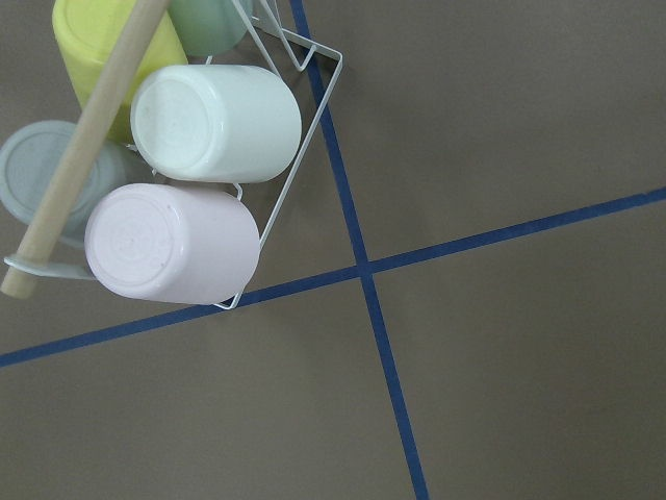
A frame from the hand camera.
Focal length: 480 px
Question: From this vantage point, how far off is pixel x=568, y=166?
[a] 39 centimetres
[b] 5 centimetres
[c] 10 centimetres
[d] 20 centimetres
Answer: a

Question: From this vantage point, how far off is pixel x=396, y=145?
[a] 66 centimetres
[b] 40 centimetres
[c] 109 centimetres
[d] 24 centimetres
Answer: b

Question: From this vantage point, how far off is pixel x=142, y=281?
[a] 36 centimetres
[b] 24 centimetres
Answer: b

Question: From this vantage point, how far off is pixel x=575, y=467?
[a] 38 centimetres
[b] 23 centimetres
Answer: a

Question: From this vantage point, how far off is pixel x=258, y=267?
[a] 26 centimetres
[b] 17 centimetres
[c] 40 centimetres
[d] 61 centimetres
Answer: c

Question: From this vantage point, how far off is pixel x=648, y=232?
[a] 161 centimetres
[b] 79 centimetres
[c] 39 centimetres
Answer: c

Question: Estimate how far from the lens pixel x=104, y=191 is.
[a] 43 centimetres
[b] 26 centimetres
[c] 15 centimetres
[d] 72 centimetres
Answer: b

